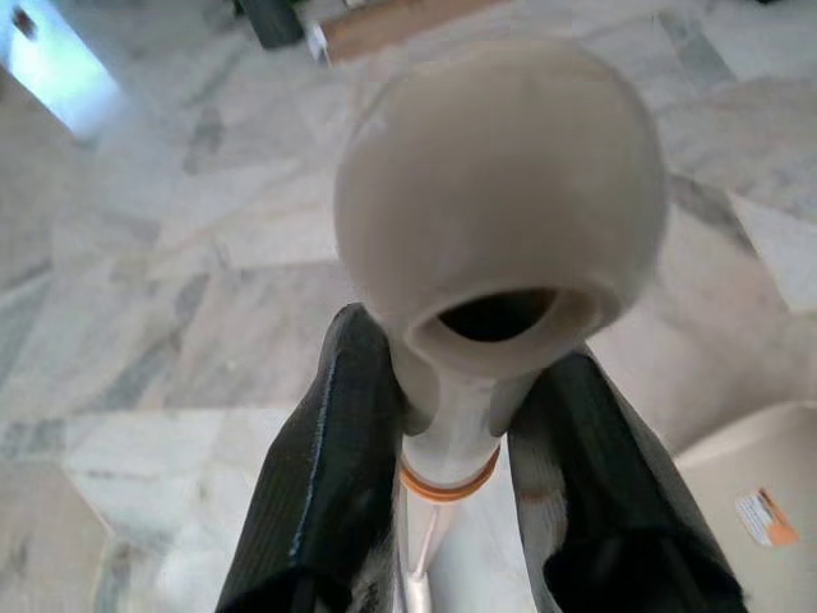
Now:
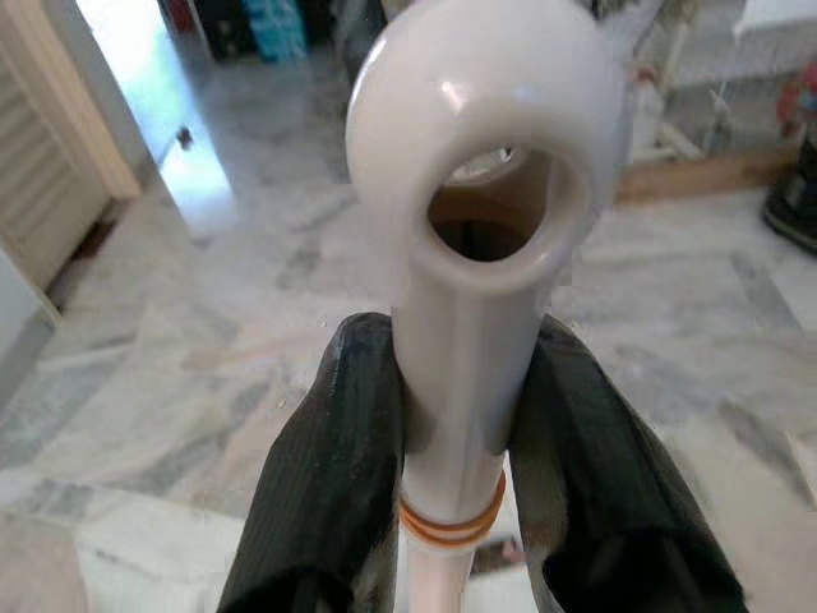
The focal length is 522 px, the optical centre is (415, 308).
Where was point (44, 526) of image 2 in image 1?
[27, 465]
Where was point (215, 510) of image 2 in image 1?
[189, 406]
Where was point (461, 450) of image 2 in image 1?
moved
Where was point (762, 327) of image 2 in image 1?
[697, 88]
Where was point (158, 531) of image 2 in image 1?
[141, 440]
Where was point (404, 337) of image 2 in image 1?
moved
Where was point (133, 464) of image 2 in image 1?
[94, 386]
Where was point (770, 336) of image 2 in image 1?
[705, 96]
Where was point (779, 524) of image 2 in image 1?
[724, 278]
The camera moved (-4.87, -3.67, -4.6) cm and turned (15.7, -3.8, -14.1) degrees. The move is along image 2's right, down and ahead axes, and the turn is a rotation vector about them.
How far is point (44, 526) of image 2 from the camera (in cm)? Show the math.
In image 1: (27, 465)
Lens distortion: small
With the camera's turn undone = (27, 465) rotated by (-15.7, 3.8, 14.1) degrees = (-2, 518)
Shift in x = -2 - 44 = -46 px
Pixels from centre = -2 - 415 = -417 px
Depth = (focal length * move right - pixels from centre * move ahead) / shift = (522 * (-4.87) - (-417) * (-4.6)) / (-46) = (-2542.14 - 1918.2) / (-46) = -4460.34 / (-46) = 97.0 cm
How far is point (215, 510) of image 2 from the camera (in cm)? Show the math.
In image 1: (189, 406)
Lens distortion: small
With the camera's turn undone = (189, 406) rotated by (-15.7, 3.8, 14.1) degrees = (177, 500)
Shift in x = 177 - 215 = -38 px
Pixels from centre = 177 - 415 = -238 px
Depth = (focal length * move right - pixels from centre * move ahead) / shift = (522 * (-4.87) - (-238) * (-4.6)) / (-38) = (-2542.14 - 1094.8) / (-38) = -3636.94 / (-38) = 95.7 cm
